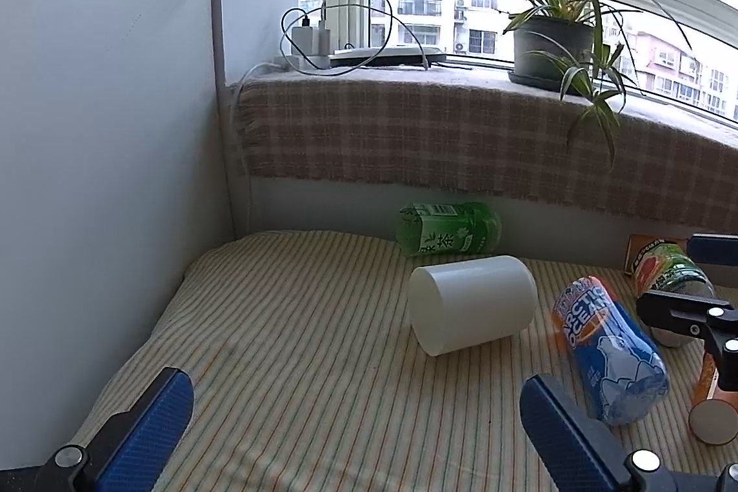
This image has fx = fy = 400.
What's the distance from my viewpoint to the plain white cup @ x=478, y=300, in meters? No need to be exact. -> ~0.30 m.
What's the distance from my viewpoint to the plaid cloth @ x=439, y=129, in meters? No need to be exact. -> ~0.45 m.
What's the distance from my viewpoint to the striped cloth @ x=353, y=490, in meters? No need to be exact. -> ~0.22 m.
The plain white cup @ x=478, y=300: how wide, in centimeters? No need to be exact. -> ~7 cm.
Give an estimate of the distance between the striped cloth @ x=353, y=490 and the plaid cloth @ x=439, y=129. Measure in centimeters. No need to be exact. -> ~40 cm.
